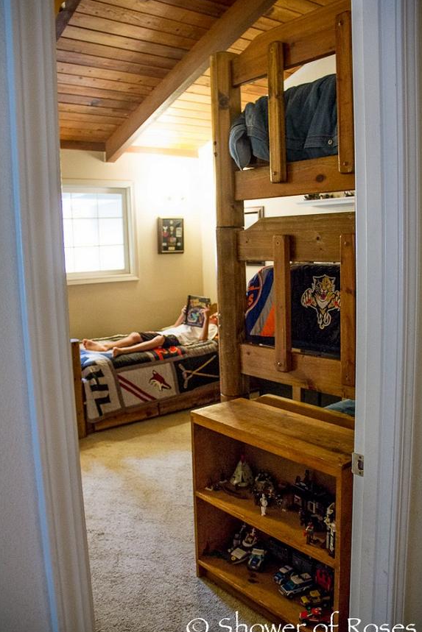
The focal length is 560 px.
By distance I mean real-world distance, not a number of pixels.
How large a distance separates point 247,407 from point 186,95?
11.4 feet

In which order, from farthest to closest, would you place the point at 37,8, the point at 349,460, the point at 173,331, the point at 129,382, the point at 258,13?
the point at 173,331
the point at 129,382
the point at 258,13
the point at 349,460
the point at 37,8

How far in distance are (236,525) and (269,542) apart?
21 centimetres

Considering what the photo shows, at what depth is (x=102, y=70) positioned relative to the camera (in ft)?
14.0

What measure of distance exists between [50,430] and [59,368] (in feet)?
0.35

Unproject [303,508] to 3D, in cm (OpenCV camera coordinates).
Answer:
(34, 71, 209)

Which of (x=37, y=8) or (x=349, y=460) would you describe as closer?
(x=37, y=8)

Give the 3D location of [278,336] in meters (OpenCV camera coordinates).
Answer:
(0.26, 0.08, 2.13)

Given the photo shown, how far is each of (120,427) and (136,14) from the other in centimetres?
299

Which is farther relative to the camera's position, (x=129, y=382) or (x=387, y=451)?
(x=129, y=382)

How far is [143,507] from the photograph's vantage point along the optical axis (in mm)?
3129

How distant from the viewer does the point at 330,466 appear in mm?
1766

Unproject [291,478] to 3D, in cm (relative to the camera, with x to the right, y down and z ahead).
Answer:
(33, 67, 230)

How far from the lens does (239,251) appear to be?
231 centimetres

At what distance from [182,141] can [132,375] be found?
284 centimetres

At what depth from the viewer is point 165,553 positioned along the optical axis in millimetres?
2655

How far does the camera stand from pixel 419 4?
1343 millimetres

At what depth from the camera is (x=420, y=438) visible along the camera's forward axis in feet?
4.85

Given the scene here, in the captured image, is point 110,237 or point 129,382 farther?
point 110,237

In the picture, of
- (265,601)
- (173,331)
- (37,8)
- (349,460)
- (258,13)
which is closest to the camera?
(37,8)

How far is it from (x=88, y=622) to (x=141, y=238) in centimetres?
521

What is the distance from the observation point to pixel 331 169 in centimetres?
185

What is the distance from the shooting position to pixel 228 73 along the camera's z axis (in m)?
2.20
